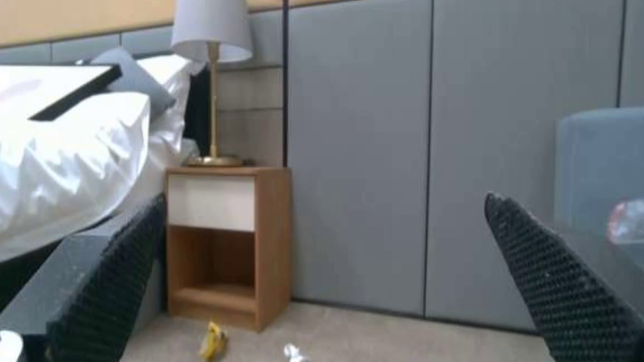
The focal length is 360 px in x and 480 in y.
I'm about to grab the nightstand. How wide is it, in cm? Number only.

50.3

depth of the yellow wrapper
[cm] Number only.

114.7

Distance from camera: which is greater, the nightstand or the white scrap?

nightstand

